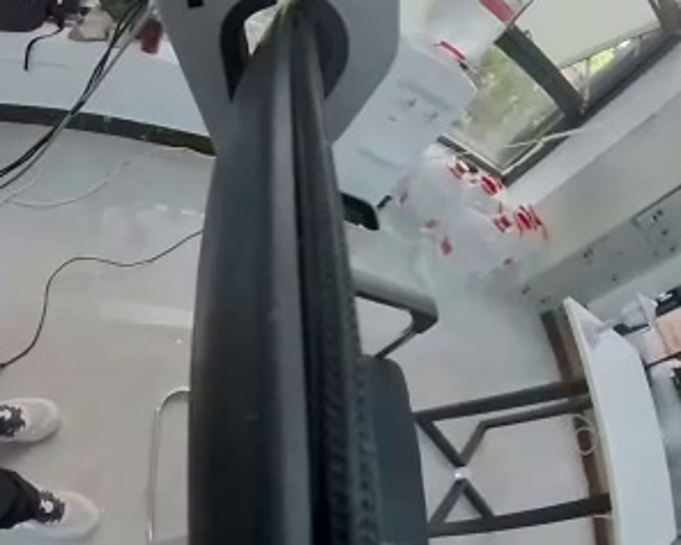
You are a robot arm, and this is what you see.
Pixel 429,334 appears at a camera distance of 171 cm.
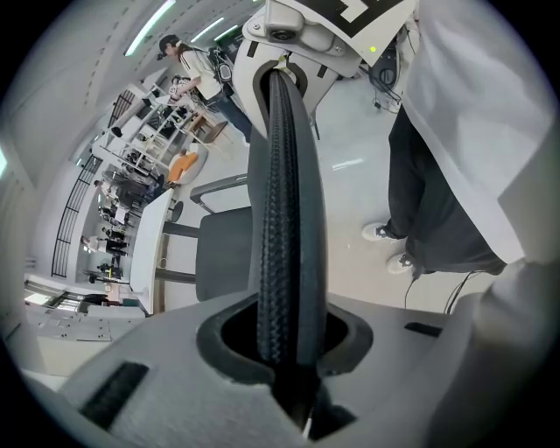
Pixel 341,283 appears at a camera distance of 81 cm.
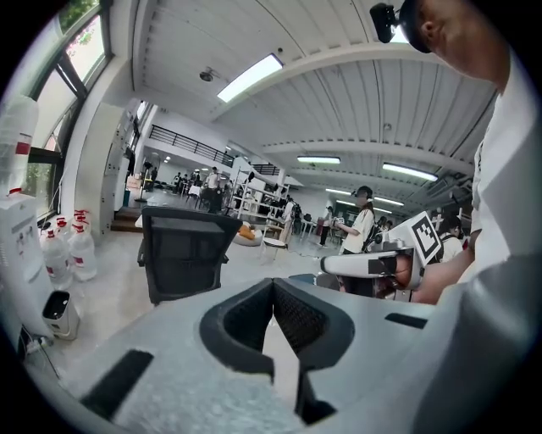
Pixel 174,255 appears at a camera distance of 58 cm.
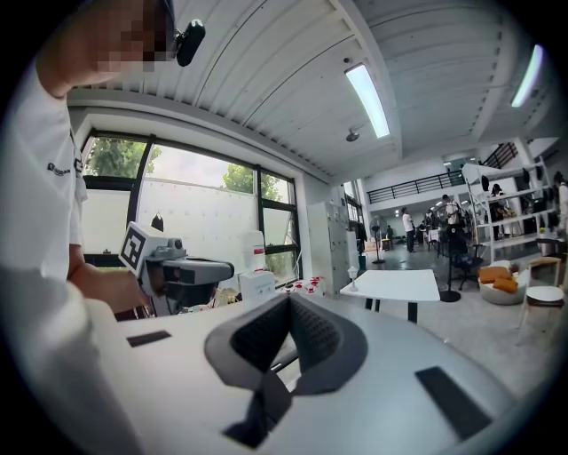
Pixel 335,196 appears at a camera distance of 381 cm.
